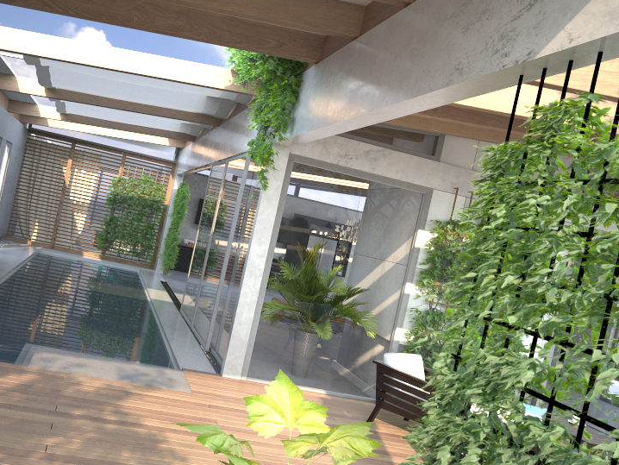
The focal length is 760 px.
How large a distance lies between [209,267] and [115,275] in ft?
24.7

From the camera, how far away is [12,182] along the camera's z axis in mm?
19676

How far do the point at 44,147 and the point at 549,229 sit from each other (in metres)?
20.2

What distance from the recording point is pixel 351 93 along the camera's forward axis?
6.04m

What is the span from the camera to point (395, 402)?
7.76 meters

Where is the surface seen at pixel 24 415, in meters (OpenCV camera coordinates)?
(-2.12, 1.36, 5.59)

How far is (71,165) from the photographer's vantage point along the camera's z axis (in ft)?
69.0

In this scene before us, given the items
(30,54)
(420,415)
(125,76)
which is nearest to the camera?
(420,415)

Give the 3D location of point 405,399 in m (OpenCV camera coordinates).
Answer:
(0.97, 1.69, 7.70)

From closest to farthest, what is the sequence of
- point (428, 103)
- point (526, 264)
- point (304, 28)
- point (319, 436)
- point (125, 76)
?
1. point (319, 436)
2. point (526, 264)
3. point (428, 103)
4. point (304, 28)
5. point (125, 76)

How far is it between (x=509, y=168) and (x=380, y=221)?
5.61 meters

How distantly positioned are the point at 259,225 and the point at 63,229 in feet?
47.3

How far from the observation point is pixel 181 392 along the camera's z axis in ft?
24.3

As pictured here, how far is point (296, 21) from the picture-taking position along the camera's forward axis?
20.1ft

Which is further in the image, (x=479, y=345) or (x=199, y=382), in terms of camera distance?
(x=199, y=382)

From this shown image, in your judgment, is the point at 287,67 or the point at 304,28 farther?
the point at 287,67

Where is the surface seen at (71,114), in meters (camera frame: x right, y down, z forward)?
(-5.42, -2.68, 17.32)

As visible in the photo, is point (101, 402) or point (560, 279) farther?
point (101, 402)

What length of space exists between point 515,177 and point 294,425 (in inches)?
93.1

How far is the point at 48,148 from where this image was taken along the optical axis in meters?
21.4

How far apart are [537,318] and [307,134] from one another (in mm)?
4564

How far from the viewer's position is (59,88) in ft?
43.4

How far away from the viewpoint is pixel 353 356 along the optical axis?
29.8 feet
